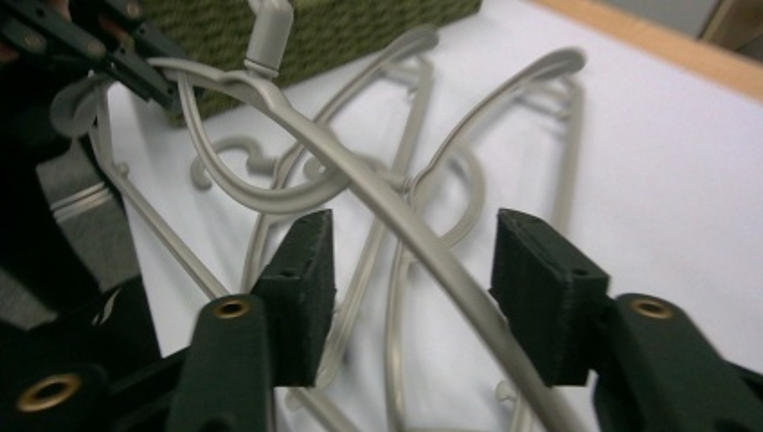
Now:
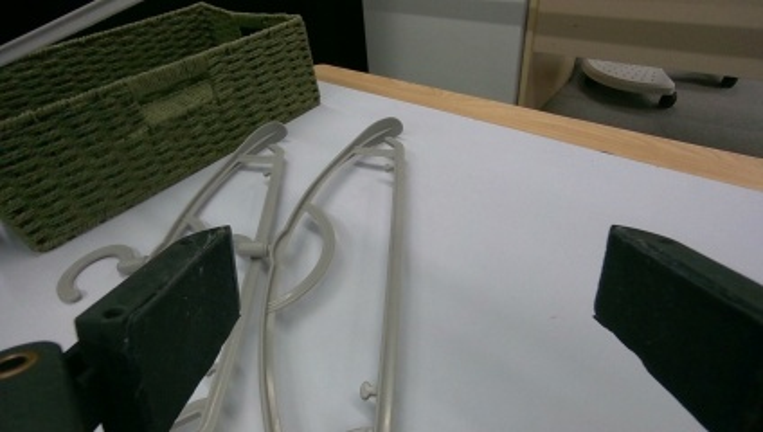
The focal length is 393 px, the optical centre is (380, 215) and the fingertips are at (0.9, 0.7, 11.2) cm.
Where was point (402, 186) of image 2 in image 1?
[577, 144]
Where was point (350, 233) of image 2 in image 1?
[500, 185]
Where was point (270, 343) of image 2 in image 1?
[399, 298]
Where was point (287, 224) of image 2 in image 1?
[432, 160]
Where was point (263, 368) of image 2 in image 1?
[390, 327]
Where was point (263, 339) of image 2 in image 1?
[394, 292]
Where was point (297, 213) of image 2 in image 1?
[444, 150]
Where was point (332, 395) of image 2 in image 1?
[457, 377]
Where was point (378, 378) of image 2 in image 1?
[517, 388]
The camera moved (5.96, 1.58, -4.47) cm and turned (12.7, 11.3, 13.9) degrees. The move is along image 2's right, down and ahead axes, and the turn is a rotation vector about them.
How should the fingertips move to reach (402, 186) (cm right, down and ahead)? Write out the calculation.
Match in image 1: (577, 144)
Lens distortion: small
With the camera's turn undone = (577, 144) rotated by (-12.7, -11.3, -13.9) degrees = (474, 201)
Disparity in x = 474 − 402 = 72 px
Pixels from centre = 474 − 380 = 94 px
Depth = (focal length × move right − pixels from centre × move ahead) ÷ disparity = (393 × 5.96 − 94 × (-4.47)) ÷ 72 = (2342.28 − (-420.18)) ÷ 72 = 2762.46 ÷ 72 = 38.4 cm
Right of the camera = (x − centre x) × depth ÷ focal length = (402 − 380) × 38.4 ÷ 393 = 2.1 cm
Down from the camera = (y − centre y) × depth ÷ focal length = (186 − 215) × 38.4 ÷ 393 = -2.8 cm
From the fingertips = (right, down, depth) − fingertips = (2.1, -2.8, 38.4) − (0.9, 0.7, 11.2) = (1.2, -3.5, 27.2) cm
Between the fingers? no
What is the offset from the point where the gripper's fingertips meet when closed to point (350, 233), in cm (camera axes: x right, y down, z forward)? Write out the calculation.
Match in image 1: (500, 185)
Lens distortion: small
With the camera's turn undone = (500, 185) rotated by (-12.7, -11.3, -13.9) degrees = (420, 254)
Disparity in x = 420 − 350 = 70 px
Pixels from centre = 420 − 380 = 40 px
Depth = (focal length × move right − pixels from centre × move ahead) ÷ disparity = (393 × 5.96 − 40 × (-4.47)) ÷ 70 = (2342.28 − (-178.8)) ÷ 70 = 2521.08 ÷ 70 = 36.0 cm
Right of the camera = (x − centre x) × depth ÷ focal length = (350 − 380) × 36.0 ÷ 393 = -2.7 cm
Down from the camera = (y − centre y) × depth ÷ focal length = (233 − 215) × 36.0 ÷ 393 = 1.6 cm
From the fingertips = (right, down, depth) − fingertips = (-2.7, 1.6, 36.0) − (0.9, 0.7, 11.2) = (-3.6, 0.9, 24.8) cm
Between the fingers? no
